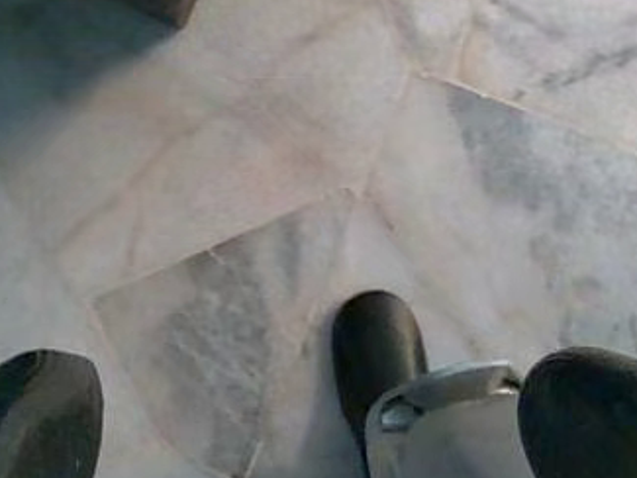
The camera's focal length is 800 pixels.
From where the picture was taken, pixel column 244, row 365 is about 0.638 m away.
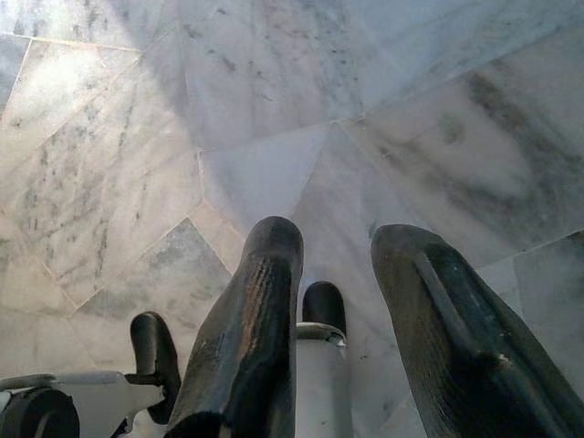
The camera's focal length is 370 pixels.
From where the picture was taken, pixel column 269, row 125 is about 0.673 m away.
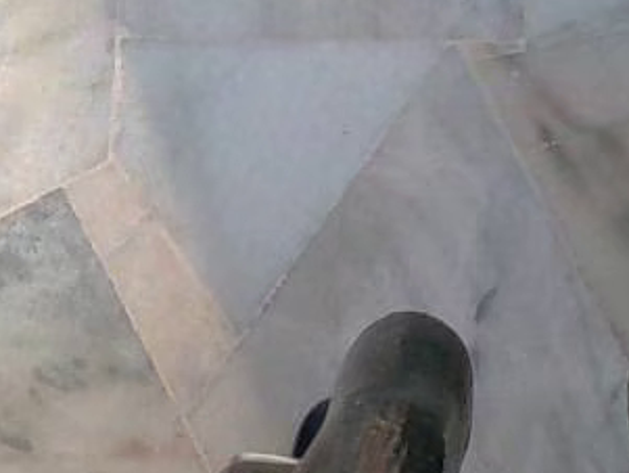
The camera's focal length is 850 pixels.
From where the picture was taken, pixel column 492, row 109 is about 0.647 m away.
